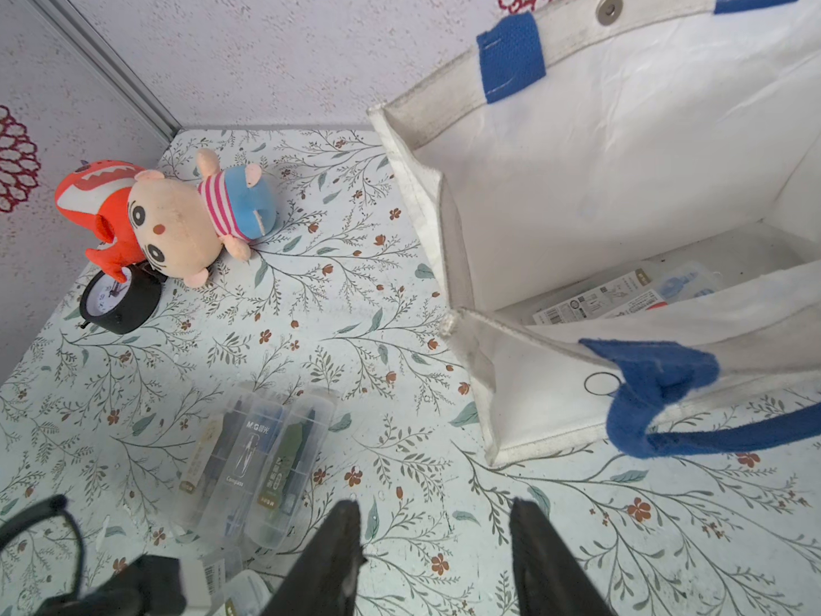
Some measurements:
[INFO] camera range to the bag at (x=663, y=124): 275 mm
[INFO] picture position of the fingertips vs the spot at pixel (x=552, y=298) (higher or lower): lower
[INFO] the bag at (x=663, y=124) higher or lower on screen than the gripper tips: higher
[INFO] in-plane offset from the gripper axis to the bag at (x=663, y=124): right by 164 mm; up by 77 mm
